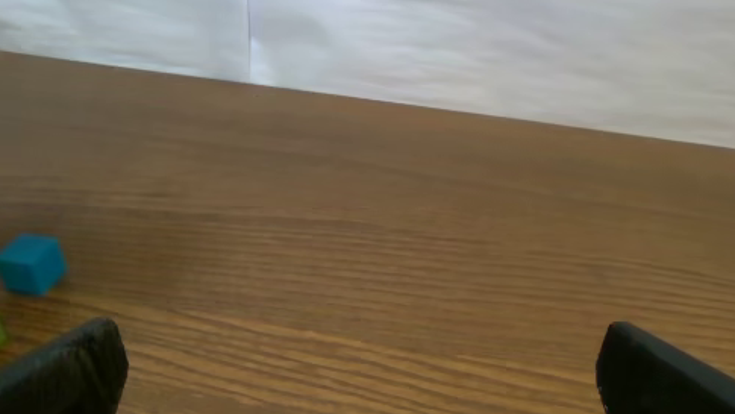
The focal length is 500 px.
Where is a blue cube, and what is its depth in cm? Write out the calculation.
Position in the image: (32, 266)
Edge pixels: (20, 237), (43, 293)
Size in the image = sqrt((43 - 20)^2 + (293 - 237)^2) = 61 px
Real size: about 4.1 cm
Distance from the camera = focal length * real size / size in the image = 500 * 4.1 / 61 = 33.6 cm
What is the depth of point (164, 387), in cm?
27.2
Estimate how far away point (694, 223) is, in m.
0.454
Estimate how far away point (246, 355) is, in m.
0.295
